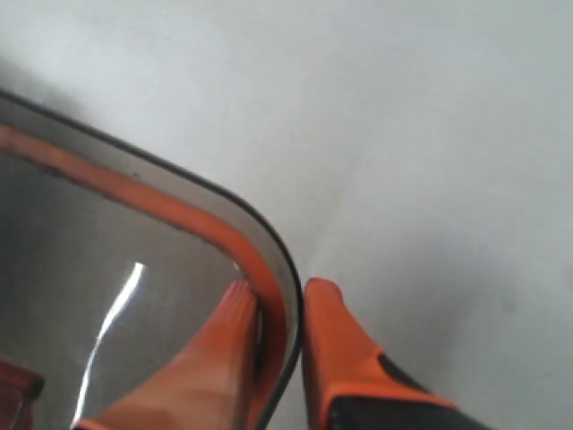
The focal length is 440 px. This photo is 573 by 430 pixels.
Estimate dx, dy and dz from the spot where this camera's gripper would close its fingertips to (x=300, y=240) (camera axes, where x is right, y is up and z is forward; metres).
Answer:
(0.008, 0.010, 0.092)

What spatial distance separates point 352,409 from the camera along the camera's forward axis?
0.064 m

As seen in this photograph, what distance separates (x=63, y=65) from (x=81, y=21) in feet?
0.087

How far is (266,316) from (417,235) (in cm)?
10.7

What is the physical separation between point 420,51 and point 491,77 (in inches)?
1.26

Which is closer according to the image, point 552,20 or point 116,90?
point 552,20

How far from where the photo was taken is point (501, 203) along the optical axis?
188mm

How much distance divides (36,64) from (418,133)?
215 mm

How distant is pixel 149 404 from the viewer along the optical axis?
0.064m

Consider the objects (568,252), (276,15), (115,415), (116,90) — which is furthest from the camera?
(116,90)

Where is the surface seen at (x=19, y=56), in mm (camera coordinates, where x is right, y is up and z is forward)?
(-154, 80, 258)

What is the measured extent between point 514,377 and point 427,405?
14.9 centimetres

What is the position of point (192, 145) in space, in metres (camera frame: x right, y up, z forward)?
(-0.048, 0.026, 0.228)

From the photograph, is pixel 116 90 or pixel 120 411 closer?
pixel 120 411

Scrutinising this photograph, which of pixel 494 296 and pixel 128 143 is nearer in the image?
pixel 494 296

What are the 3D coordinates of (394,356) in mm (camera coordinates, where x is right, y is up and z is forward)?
(49, -72, 200)

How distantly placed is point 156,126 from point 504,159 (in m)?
0.168

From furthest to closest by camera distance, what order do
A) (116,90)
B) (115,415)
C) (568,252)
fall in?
(116,90)
(568,252)
(115,415)

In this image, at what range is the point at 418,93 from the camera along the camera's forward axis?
7.74 inches

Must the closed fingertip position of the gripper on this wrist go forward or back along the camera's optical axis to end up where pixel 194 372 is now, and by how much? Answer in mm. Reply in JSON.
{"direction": "back", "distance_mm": 46}

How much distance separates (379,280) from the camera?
0.202m

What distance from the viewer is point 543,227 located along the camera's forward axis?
0.183m

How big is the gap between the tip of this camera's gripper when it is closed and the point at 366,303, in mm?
94

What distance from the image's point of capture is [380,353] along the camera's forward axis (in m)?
0.083

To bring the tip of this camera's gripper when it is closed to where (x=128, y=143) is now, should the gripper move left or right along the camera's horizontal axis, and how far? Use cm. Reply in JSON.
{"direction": "left", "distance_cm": 8.3}

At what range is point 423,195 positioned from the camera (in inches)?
7.74

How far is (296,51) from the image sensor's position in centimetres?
21.1
